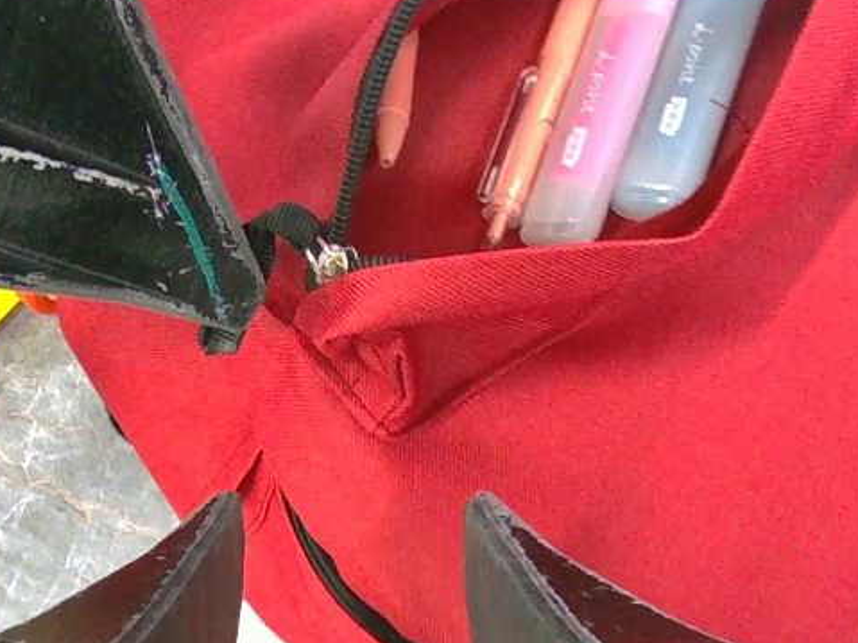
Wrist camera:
Input: Could you work out how far sideways the hand needs to shift to line up with the orange pen located at (536, 122), in mm?
Output: Right: 53 mm
Input: Where is the bag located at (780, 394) left-right relative to the gripper fingers, and how far, in mm?
Output: Right: 111 mm
Input: Looking down the gripper's axis, how far ahead of the tips is the orange pen located at (536, 122), in mm?
Output: 130 mm
Input: what's the forward distance to the bag from the fingertips along the tool axis
Answer in mm.
Output: 51 mm
